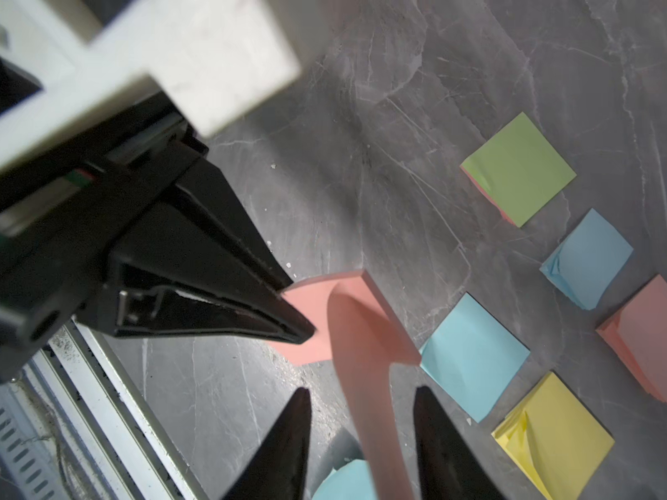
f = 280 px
Compute the offset of the pale green page from the fingertips (where they meet when closed) in the camera frame, x right, y down, z forward, in m. Answer: (0.150, -0.115, 0.165)
